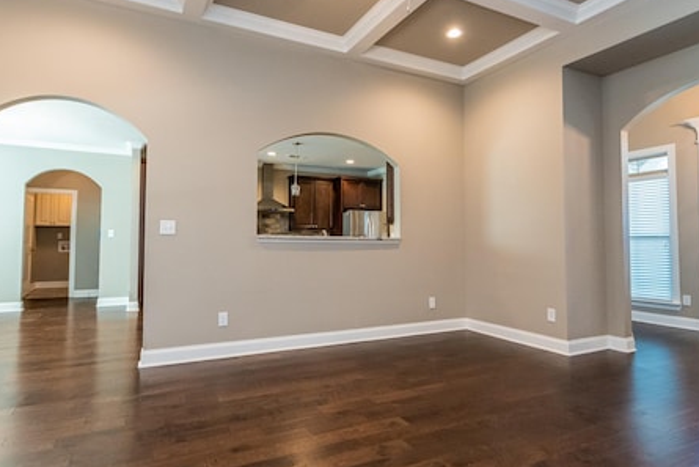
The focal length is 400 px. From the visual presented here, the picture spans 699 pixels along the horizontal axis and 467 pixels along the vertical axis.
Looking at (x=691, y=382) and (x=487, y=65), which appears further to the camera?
(x=487, y=65)

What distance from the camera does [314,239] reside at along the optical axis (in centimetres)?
411

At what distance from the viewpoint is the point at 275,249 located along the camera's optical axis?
392cm

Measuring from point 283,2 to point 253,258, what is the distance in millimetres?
2251

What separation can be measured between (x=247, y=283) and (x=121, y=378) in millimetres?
1236

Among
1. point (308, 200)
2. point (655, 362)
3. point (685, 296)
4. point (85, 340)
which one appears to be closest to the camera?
point (655, 362)

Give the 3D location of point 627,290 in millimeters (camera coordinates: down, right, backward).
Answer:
(554, 2710, -3994)

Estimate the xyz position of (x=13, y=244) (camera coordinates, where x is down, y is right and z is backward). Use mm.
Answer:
(179, -5445, -6423)

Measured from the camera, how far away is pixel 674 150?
5194mm

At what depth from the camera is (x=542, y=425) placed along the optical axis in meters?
2.32

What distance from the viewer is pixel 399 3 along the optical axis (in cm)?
326

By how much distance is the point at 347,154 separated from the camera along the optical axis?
8107mm

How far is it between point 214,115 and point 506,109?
10.1ft

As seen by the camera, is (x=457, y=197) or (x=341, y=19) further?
(x=457, y=197)

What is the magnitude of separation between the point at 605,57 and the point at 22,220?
27.0ft

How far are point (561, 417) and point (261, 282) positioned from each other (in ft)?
8.56

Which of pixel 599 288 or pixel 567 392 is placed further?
pixel 599 288

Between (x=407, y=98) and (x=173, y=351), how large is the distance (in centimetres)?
357

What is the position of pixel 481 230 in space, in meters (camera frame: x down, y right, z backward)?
(-0.04, 1.54, -4.77)

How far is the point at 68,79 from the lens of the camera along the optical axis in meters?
3.12

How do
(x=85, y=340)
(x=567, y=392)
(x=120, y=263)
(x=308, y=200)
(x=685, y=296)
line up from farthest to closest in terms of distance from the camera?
(x=308, y=200), (x=120, y=263), (x=685, y=296), (x=85, y=340), (x=567, y=392)

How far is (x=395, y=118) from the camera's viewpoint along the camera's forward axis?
456cm

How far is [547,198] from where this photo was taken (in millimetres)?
4049
